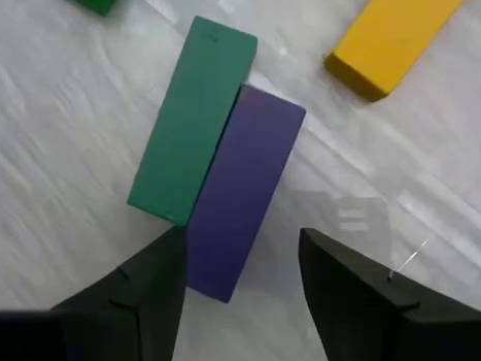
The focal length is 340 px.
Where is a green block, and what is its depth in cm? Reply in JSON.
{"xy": [218, 52], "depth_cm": 11.7}
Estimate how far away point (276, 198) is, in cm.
13.3
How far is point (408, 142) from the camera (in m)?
0.126
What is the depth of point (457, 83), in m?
0.124
